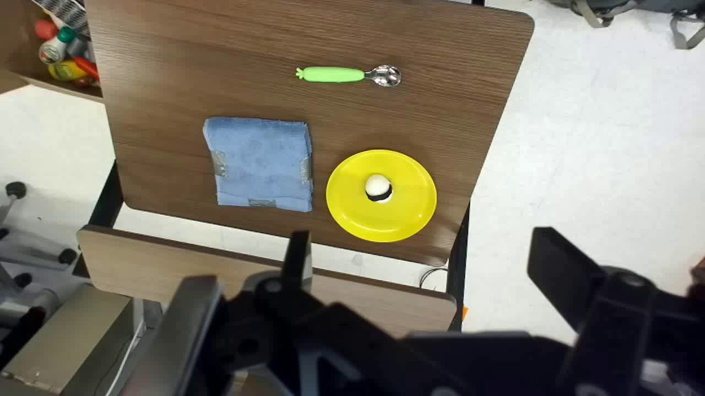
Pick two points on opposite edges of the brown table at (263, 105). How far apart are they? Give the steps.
True span ≈ 61.2 cm
Endpoints: (102, 80), (491, 141)
Span in the image = √((491 - 102)² + (141 - 80)²) = 394 px
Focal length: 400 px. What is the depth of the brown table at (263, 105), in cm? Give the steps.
Distance = focal length · true span / span in the image = 400 · 61.2 / 394 = 62.1 cm
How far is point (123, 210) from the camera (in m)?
1.697
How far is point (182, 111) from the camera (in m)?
0.650
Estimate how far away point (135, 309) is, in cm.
203.3
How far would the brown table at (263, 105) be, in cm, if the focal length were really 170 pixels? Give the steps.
Distance = focal length · true span / span in the image = 170 · 61.2 / 394 = 26.4 cm
